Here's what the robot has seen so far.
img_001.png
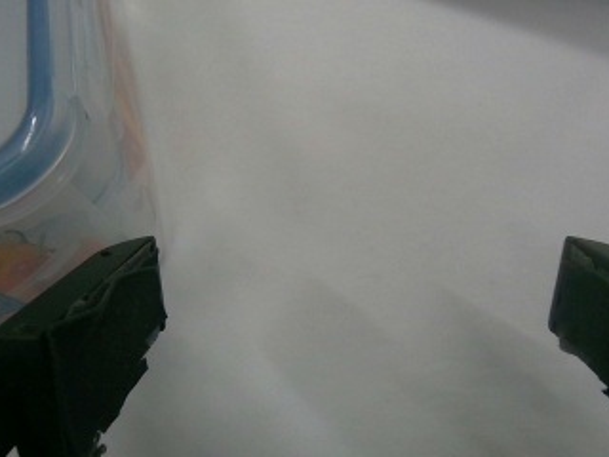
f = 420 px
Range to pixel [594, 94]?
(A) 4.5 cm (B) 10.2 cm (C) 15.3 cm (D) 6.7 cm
(C)
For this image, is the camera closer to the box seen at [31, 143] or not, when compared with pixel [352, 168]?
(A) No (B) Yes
(B)
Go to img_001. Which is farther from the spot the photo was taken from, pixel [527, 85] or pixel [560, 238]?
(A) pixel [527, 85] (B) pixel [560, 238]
(A)
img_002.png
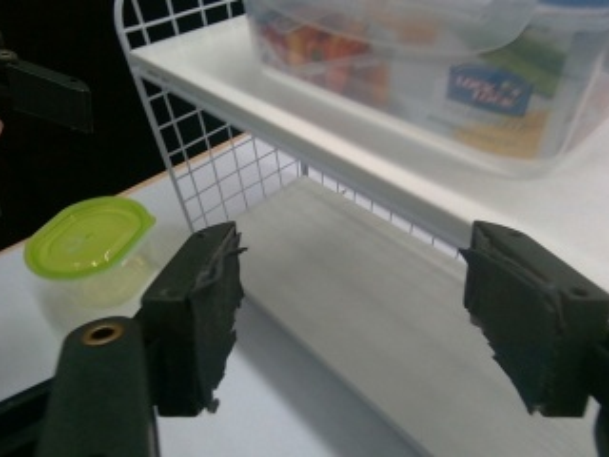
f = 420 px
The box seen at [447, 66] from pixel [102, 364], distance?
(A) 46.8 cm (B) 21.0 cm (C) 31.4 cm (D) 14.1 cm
(D)
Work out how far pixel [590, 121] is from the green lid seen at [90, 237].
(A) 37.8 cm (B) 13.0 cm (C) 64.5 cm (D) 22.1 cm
(A)
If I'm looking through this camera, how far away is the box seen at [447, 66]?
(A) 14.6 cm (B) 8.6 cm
(A)
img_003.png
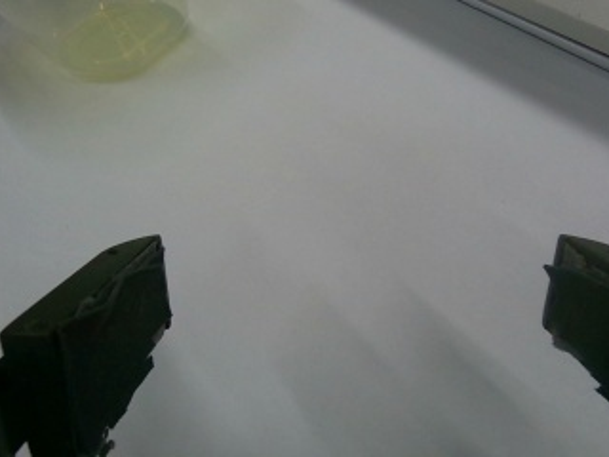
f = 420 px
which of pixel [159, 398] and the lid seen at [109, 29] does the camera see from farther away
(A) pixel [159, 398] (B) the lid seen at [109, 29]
(B)
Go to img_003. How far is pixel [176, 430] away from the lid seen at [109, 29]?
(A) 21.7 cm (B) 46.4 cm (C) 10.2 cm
(A)
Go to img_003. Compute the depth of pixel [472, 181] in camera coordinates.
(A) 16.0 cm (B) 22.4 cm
(A)
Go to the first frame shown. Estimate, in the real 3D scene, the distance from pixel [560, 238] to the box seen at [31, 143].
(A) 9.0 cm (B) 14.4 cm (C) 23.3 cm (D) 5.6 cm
(B)
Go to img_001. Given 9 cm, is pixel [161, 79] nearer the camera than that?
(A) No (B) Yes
(A)
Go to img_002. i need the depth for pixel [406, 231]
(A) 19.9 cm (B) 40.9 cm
(B)
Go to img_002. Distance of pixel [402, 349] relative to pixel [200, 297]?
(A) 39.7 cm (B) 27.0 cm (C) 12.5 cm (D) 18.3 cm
(B)
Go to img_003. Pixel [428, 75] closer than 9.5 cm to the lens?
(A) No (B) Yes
(A)
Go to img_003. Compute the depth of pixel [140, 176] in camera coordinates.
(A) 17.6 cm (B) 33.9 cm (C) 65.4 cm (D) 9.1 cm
(A)
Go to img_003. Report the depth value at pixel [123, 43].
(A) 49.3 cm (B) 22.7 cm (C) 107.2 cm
(B)
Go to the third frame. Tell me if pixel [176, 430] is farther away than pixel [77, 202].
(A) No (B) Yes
(A)
